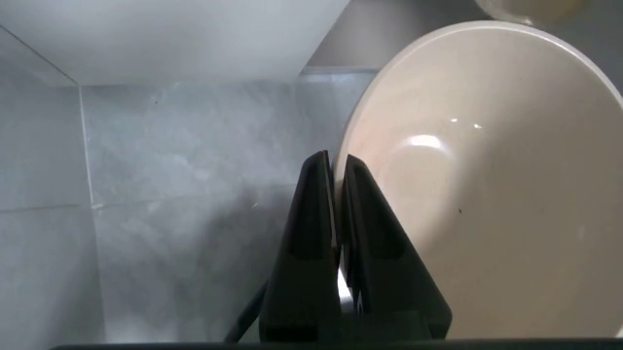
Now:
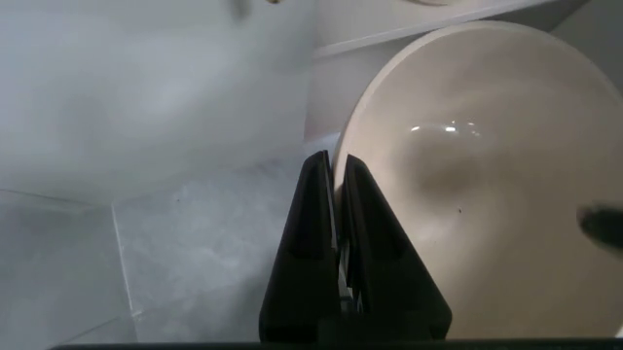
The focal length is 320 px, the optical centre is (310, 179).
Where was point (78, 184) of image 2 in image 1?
[77, 47]
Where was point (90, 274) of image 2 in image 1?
[58, 153]
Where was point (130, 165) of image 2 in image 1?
[142, 41]
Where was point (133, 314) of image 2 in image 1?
[94, 206]
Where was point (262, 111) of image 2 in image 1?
[294, 20]
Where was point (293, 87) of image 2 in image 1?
[335, 2]
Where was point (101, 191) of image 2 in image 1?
[92, 64]
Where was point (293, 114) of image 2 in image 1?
[316, 33]
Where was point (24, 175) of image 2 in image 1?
[34, 14]
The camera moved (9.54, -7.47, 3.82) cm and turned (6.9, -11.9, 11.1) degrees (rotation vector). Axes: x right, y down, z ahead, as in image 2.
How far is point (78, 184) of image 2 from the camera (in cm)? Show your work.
Match in image 1: (77, 47)
Lens distortion: small
With the camera's turn undone = (77, 47) rotated by (-6.9, 11.9, -11.1) degrees = (158, 136)
Disparity in x = 158 - 78 = 80 px
Pixels from centre = 158 - 310 = -152 px
Depth = (focal length * move right - pixels from centre * move ahead) / disparity = (320 * 9.54 - (-152) * 3.82) / 80 = (3052.8 - (-580.64)) / 80 = 3633.44 / 80 = 45.4 cm
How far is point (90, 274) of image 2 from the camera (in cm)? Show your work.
Match in image 1: (58, 153)
Lens distortion: small
With the camera's turn undone = (58, 153) rotated by (-6.9, 11.9, -11.1) degrees = (154, 230)
Disparity in x = 154 - 90 = 64 px
Pixels from centre = 154 - 310 = -156 px
Depth = (focal length * move right - pixels from centre * move ahead) / disparity = (320 * 9.54 - (-156) * 3.82) / 64 = (3052.8 - (-595.92)) / 64 = 3648.72 / 64 = 57.0 cm
